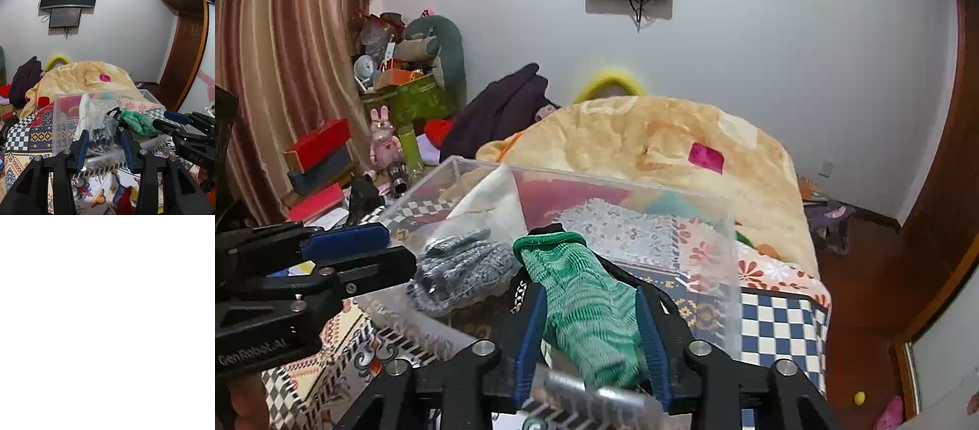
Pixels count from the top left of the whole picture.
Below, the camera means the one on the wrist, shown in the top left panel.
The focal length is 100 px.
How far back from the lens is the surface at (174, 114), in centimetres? 16.9 cm
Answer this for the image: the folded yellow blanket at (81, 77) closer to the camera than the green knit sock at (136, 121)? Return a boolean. False
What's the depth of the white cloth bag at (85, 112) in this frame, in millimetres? 192 mm
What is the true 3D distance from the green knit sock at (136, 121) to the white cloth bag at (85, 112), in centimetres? 10.2 cm
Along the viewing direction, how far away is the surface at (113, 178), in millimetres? 159 mm
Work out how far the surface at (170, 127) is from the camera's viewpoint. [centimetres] 13.7 cm
